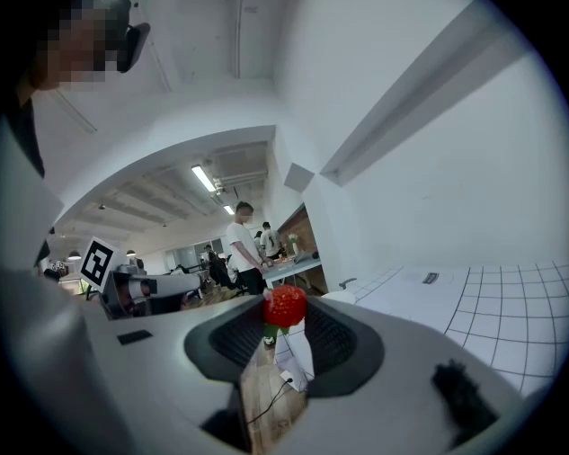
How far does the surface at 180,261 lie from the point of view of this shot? 5201 mm
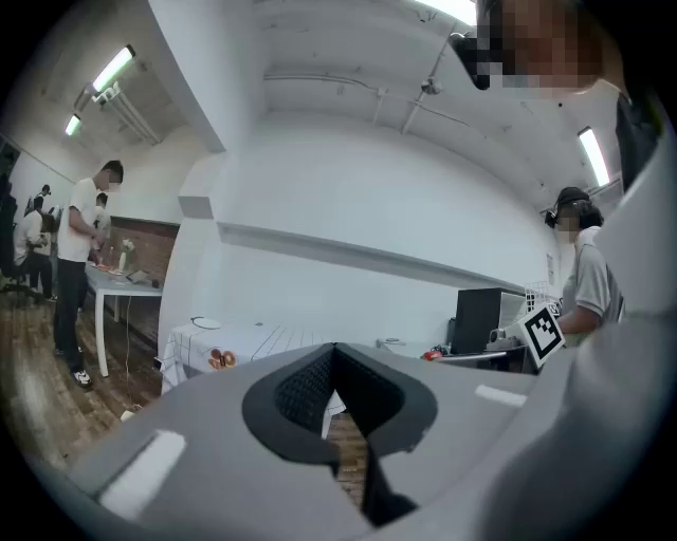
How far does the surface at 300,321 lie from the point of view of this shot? 1266 mm
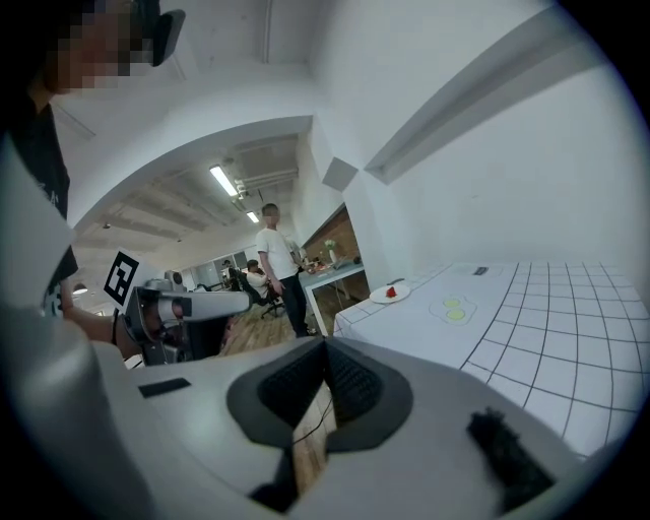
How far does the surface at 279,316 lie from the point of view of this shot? 2864 mm
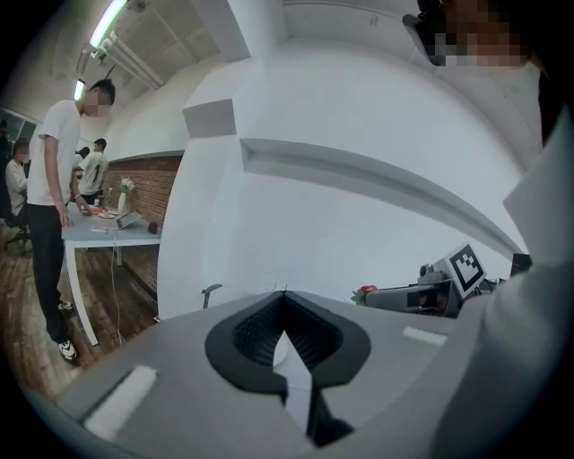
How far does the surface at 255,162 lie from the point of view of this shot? 848 mm
